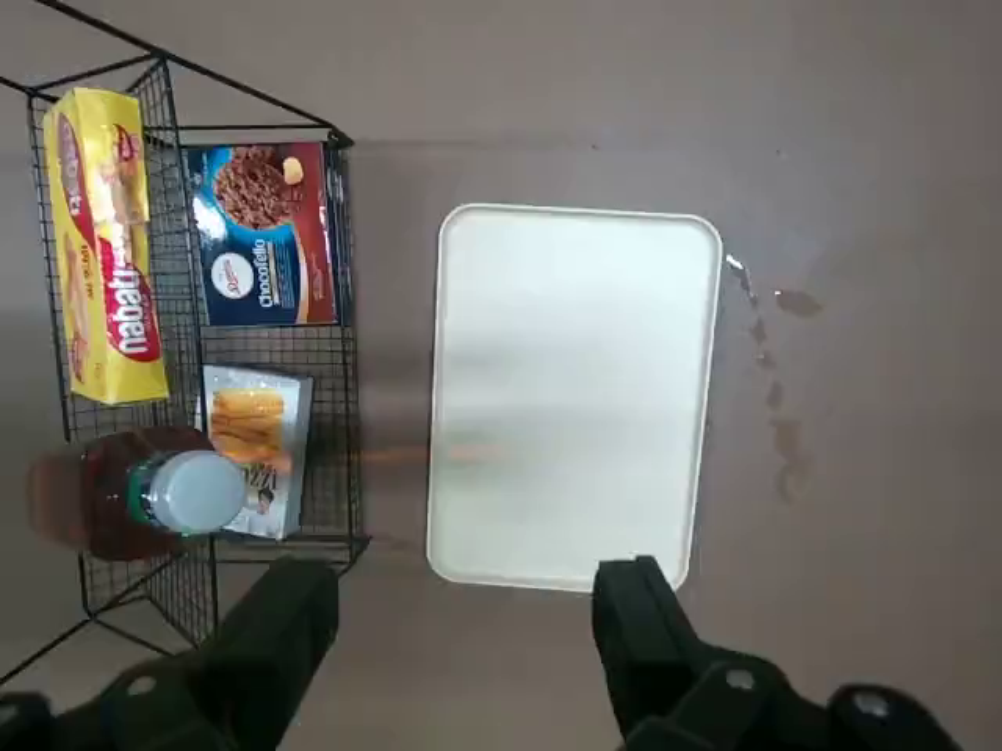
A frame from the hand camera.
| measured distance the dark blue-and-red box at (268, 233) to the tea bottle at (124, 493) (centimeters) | 28.9 |
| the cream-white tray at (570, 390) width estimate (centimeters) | 27.4 |
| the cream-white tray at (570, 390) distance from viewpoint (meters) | 0.600 |
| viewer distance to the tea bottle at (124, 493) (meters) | 0.311 |
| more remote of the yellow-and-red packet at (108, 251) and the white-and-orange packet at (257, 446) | white-and-orange packet |
